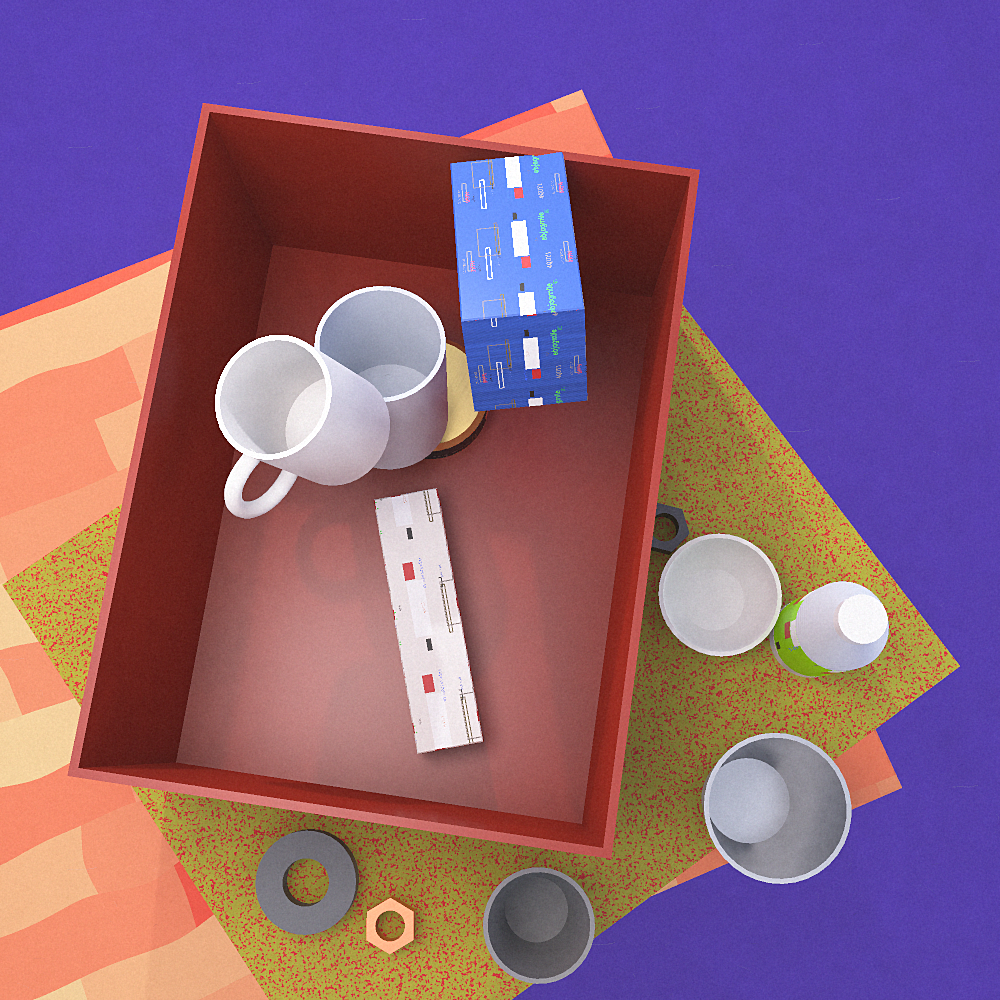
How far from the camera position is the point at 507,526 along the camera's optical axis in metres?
0.97

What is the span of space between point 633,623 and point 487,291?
201 mm

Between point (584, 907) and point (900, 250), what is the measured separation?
137.2cm

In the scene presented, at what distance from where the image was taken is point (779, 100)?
2.00 metres

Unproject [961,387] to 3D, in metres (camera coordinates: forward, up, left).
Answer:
(1.914, 0.162, -0.664)

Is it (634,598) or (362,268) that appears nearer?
(634,598)

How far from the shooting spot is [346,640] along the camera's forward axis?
0.96 metres

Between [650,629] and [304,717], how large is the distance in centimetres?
25.5

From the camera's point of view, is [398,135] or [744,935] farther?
[744,935]

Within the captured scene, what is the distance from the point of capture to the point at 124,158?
1.99 m

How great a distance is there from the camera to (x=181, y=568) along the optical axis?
88.3 cm

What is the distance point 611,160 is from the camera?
0.79m

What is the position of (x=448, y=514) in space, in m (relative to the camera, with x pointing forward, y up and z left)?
(0.973, -0.011, 0.038)

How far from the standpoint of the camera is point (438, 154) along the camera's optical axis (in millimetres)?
810

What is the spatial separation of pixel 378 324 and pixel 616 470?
21.0cm

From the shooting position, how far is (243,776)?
0.89 m

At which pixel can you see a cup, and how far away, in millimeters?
[777, 808], 933 millimeters

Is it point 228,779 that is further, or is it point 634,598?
point 228,779
